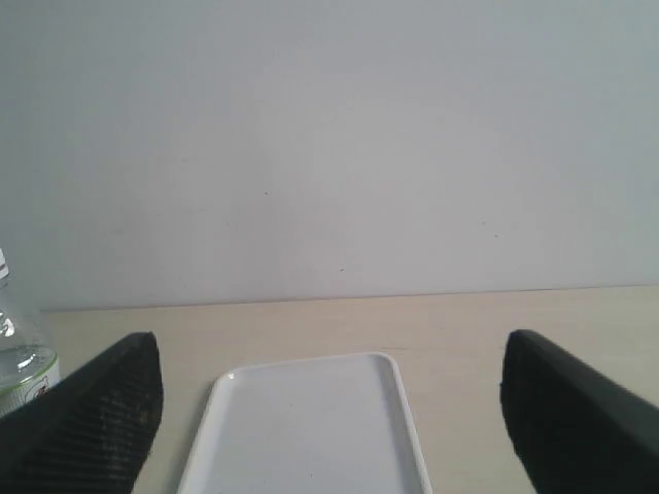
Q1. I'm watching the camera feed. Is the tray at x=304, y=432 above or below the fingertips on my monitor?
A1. below

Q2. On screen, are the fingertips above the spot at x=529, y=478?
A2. yes

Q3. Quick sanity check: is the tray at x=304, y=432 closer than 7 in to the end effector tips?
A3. no

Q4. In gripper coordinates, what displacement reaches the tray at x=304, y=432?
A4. left: 0.8 in, down: 10.3 in and forward: 10.5 in

